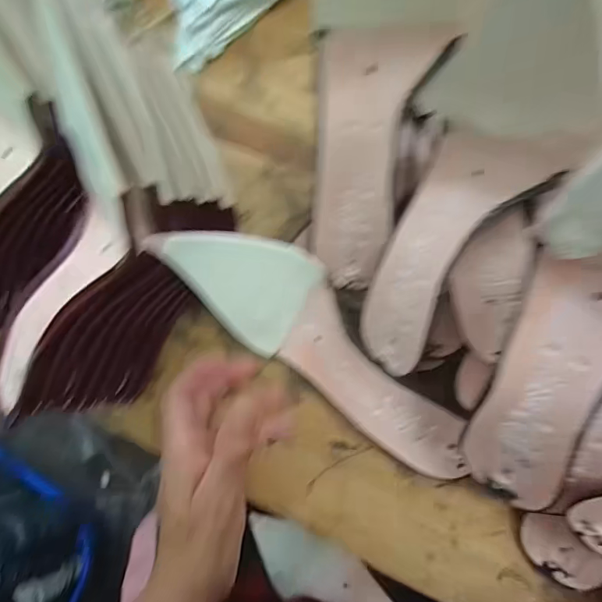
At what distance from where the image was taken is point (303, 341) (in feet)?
1.006

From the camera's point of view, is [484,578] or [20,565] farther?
[20,565]

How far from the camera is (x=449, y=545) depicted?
0.289m

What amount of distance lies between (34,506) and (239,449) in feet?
2.620

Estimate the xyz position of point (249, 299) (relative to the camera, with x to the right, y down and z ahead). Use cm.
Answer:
(-3.4, -0.1, 28.7)

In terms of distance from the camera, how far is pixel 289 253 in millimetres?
278

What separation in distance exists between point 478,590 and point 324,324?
199 mm

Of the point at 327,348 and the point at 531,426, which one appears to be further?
the point at 327,348

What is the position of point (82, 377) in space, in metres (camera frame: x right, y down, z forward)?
(-0.136, 0.048, 0.271)

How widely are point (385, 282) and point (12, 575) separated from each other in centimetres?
91.9

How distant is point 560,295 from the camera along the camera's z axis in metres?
0.182

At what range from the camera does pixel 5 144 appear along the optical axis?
263mm

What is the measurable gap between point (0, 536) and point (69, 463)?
0.249 meters

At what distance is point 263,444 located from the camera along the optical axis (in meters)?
0.312

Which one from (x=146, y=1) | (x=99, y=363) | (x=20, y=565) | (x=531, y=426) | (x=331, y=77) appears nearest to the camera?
(x=531, y=426)

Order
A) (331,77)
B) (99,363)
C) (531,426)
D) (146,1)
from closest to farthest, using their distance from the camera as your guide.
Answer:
1. (531,426)
2. (331,77)
3. (99,363)
4. (146,1)

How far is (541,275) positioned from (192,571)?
226mm

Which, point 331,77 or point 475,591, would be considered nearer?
point 331,77

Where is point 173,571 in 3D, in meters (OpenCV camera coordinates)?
(-0.068, 0.145, 0.233)

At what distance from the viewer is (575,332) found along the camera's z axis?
7.15 inches

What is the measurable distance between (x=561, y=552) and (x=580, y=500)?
60mm

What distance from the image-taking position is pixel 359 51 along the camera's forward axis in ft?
0.734

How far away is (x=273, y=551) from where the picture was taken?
0.385 metres
